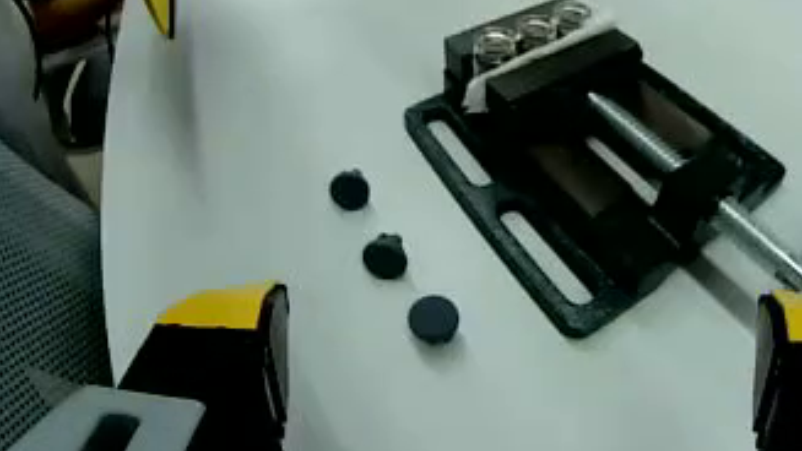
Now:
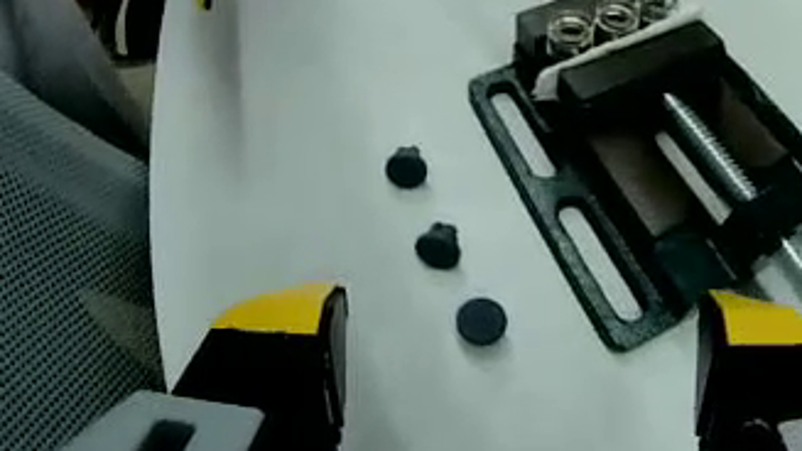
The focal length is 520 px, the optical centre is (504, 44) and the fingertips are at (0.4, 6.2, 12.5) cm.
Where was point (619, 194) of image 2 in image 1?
[556, 188]
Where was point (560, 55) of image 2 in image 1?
[486, 67]
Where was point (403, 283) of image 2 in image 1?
[351, 293]
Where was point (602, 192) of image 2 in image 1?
[541, 195]
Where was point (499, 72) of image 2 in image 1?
[432, 100]
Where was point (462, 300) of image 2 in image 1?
[412, 301]
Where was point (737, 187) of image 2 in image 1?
[666, 163]
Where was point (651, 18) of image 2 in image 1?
[568, 28]
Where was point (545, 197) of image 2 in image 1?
[485, 203]
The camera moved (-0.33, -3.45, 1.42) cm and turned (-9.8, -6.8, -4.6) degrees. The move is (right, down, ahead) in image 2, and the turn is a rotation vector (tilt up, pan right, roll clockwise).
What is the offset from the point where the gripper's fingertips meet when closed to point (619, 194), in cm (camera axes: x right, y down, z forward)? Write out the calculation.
Same point in image 1: (556, 188)
Lens distortion: small
With the camera's turn undone = (556, 188) rotated by (9.8, 6.8, 4.6) degrees = (609, 103)
Shift in y = 103 - 194 = -91 px
Pixels from centre = 103 - 44 = 59 px
Depth = (focal length × move down - pixels from centre × move ahead) / shift = (520 × (-3.45) - 59 × 1.42) / (-91) = (-1794 - 83.78) / (-91) = -1877.78 / (-91) = 20.6 cm
Right of the camera ≈ 4.7 cm
Down from the camera ≈ 6.2 cm
From the fingertips = (right, down, depth) - fingertips = (4.7, 6.2, 20.6) - (0.4, 6.2, 12.5) = (4.3, 0.0, 8.1) cm
Is that point where the fingertips would close? no
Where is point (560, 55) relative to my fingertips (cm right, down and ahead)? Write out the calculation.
Same point in image 1: (486, 67)
Lens distortion: small
With the camera's turn undone = (486, 67) rotated by (9.8, 6.8, 4.6) degrees = (550, -21)
Shift in y = -21 - 55 = -76 px
Pixels from centre = -21 - 44 = -65 px
Depth = (focal length × move down - pixels from centre × move ahead) / shift = (520 × (-3.45) - (-65) × 1.42) / (-76) = (-1794 - (-92.3)) / (-76) = -1701.7 / (-76) = 22.4 cm
Right of the camera = (x - centre x) × depth / focal length = (560 - 504) × 22.4 / 520 = 2.4 cm
Down from the camera = (y - centre y) × depth / focal length = (55 - 44) × 22.4 / 520 = 0.5 cm
From the fingertips = (right, down, depth) - fingertips = (2.4, 0.5, 22.4) - (0.4, 6.2, 12.5) = (2.0, -5.7, 9.9) cm
Is that point where the fingertips would close? no
